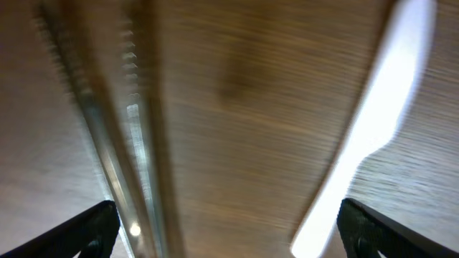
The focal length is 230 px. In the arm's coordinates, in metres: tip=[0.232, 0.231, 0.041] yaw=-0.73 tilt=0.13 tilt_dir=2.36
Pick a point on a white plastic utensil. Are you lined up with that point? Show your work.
White plastic utensil: pixel (396, 74)
Going straight down, the gripper lands at: (240, 148)
Gap right in the picture ~ 0.076 m
Gap up in the picture ~ 0.048 m
Picture right, in the arm's axes = (cos(yaw), sin(yaw)) = (cos(-0.73), sin(-0.73)) = (0.745, -0.667)
Picture up, in the arm's axes = (-sin(yaw), cos(yaw)) = (0.667, 0.745)
Move = gap right * picture right + gap up * picture up = 0.076 * (0.745, -0.667) + 0.048 * (0.667, 0.745) = (0.089, -0.015) m
Goal = tip + move = (0.232, 0.231) + (0.089, -0.015) = (0.321, 0.216) m
Length of the move = sqrt(0.089**2 + (-0.015)**2) = 0.090 m
Lined up (within 0.02 m)? 0.090 >= 0.02, so no
